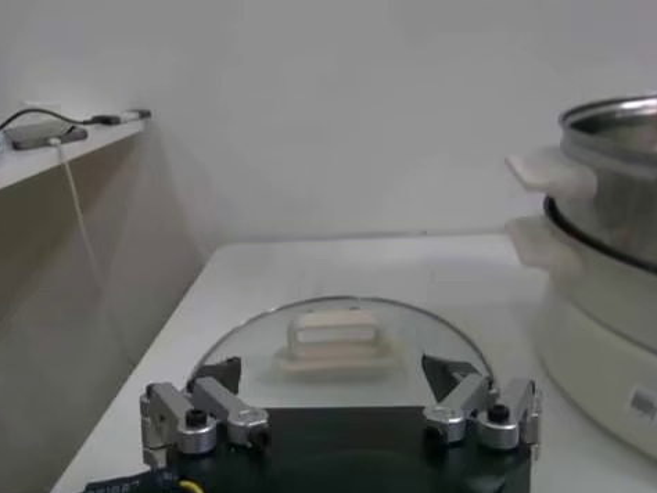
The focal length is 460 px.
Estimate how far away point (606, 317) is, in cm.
31.8
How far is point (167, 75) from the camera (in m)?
0.669
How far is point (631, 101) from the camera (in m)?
0.415
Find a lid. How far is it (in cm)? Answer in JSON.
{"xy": [330, 351], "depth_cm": 41.0}
